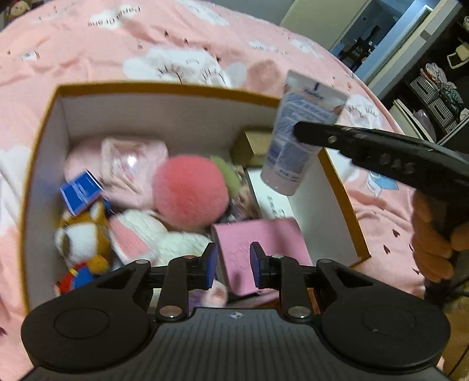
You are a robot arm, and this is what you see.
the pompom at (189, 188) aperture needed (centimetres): 7
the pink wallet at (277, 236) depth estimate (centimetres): 24
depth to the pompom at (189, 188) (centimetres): 20
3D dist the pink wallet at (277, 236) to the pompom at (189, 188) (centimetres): 11
